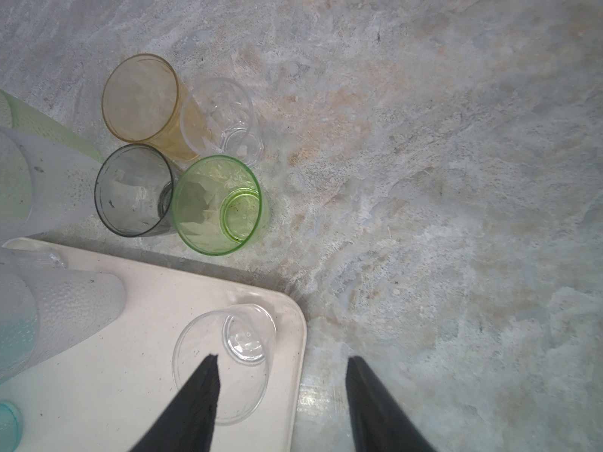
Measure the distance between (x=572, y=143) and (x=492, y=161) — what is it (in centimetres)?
6.6

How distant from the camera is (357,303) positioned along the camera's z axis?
252 millimetres

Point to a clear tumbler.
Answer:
(225,360)

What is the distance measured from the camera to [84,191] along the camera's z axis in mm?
212

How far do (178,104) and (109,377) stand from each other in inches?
11.14

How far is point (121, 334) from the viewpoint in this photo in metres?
0.270

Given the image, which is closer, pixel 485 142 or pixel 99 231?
pixel 485 142

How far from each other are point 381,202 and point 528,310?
153mm

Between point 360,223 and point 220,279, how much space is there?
15.0 centimetres

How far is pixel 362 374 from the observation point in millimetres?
82

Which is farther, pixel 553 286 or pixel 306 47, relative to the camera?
pixel 306 47

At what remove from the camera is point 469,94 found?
258 millimetres

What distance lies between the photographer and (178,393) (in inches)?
2.81

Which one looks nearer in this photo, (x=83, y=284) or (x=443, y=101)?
(x=83, y=284)

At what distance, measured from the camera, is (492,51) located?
26.0 centimetres

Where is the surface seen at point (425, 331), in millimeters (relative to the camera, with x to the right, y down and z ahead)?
(114, 92, 245)

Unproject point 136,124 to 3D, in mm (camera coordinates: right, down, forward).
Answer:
(-143, -82, 210)

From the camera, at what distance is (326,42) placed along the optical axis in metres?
0.277
